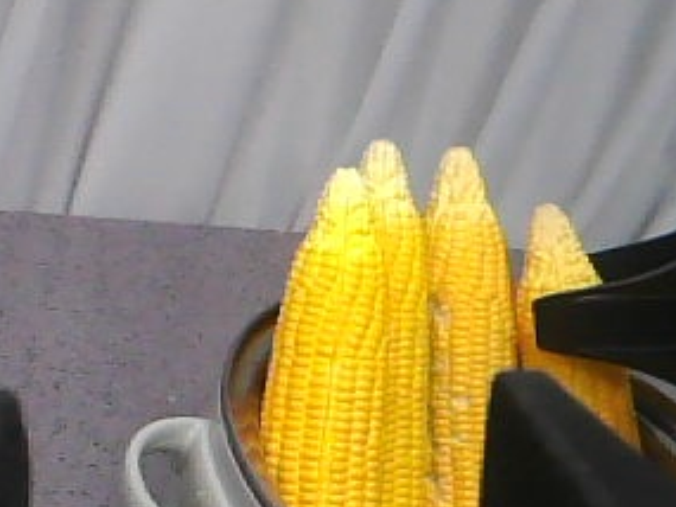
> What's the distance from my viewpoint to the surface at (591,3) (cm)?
90.1 centimetres, roughly.
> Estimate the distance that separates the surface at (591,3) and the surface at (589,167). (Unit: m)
That's roughly 0.155 metres.
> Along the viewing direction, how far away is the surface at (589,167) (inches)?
I'd say 39.4 inches.
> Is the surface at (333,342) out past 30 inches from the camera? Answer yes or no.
no
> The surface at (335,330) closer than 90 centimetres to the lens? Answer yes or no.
yes
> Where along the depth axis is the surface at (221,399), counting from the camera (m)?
0.428 metres from the camera.
